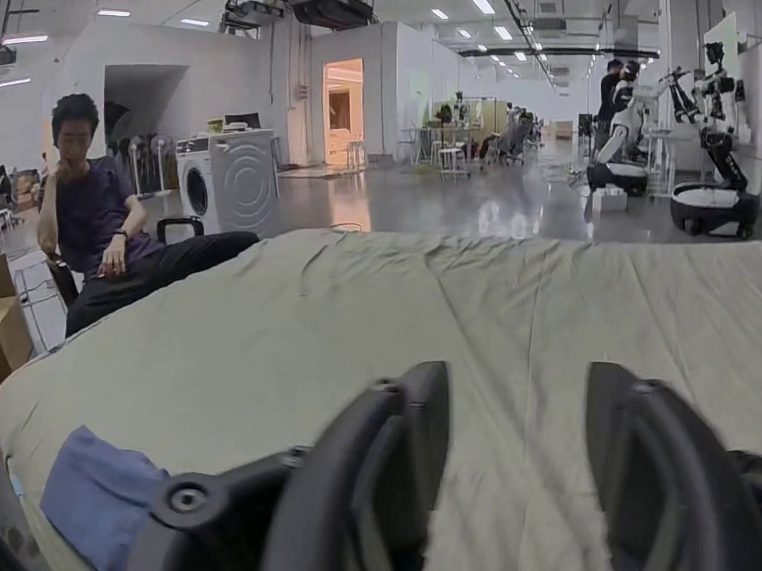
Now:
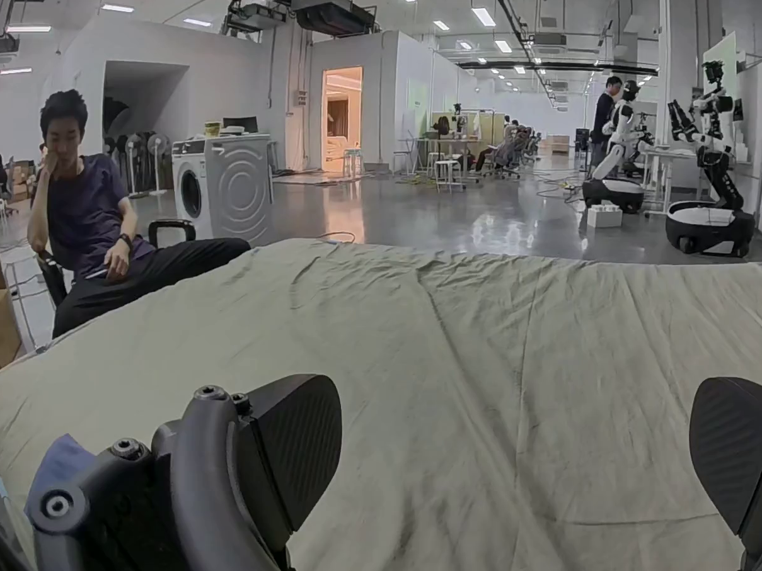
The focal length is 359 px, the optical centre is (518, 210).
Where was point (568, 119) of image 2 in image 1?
[570, 104]
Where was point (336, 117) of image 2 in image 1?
[338, 109]
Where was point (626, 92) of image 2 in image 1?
[627, 73]
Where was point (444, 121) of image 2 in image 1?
[447, 109]
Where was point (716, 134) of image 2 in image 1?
[719, 115]
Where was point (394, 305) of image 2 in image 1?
[403, 289]
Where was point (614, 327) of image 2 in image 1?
[620, 305]
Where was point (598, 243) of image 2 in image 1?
[603, 227]
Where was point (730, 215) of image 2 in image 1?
[734, 196]
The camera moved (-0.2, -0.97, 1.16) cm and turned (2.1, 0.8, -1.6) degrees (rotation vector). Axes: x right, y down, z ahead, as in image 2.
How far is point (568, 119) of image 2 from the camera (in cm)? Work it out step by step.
In image 1: (570, 104)
Lens distortion: small
Corrected for the turn = (570, 104) rotated by (-2.1, -0.8, 1.6) degrees = (567, 120)
Shift in x = 567 − 568 = -1 px, too small to triangulate
Estimated depth ≈ 721.8 cm
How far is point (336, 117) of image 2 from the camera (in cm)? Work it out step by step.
In image 1: (338, 109)
Lens distortion: too large to triangulate
Estimated depth ≈ 691.9 cm
